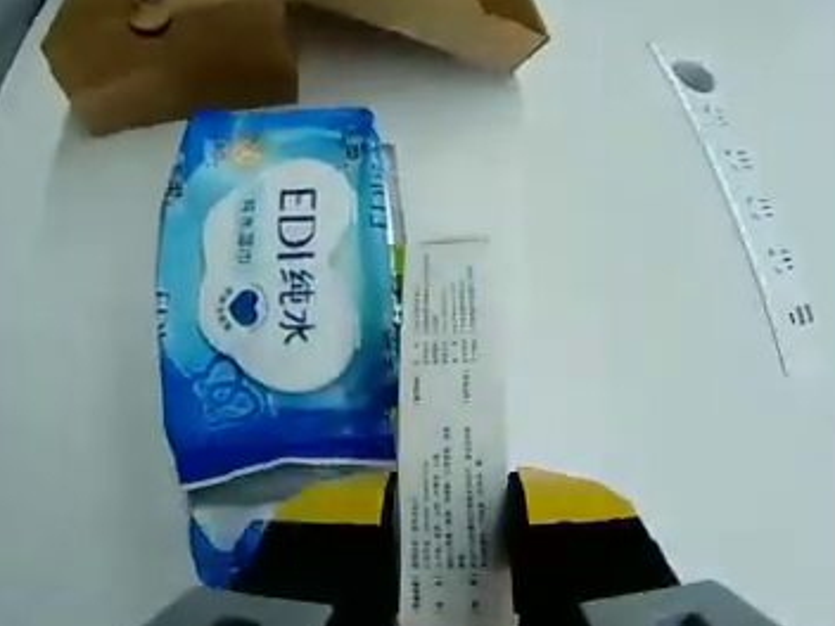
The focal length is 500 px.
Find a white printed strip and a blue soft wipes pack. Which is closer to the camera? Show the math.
White printed strip: at (456, 577), depth: about 9.3 cm
Blue soft wipes pack: at (276, 288), depth: about 20.9 cm
Comparison: 9.3 < 20.9
Answer: white printed strip
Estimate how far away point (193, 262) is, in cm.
21.1
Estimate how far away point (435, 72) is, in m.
0.32
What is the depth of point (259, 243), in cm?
21.6
